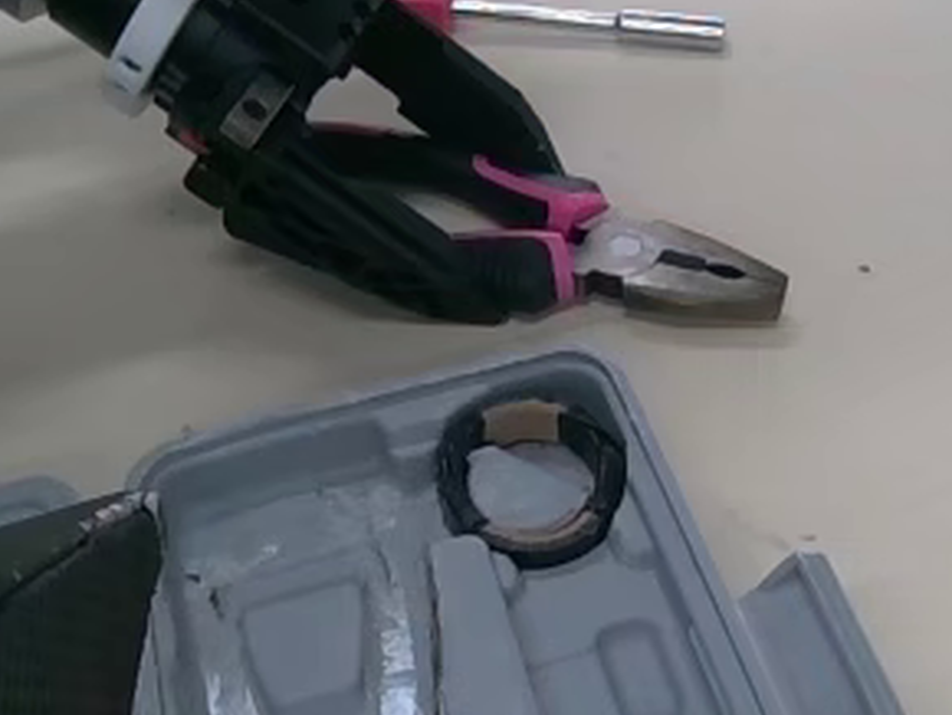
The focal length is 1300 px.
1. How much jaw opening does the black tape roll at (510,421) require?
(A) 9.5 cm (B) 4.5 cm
(B)
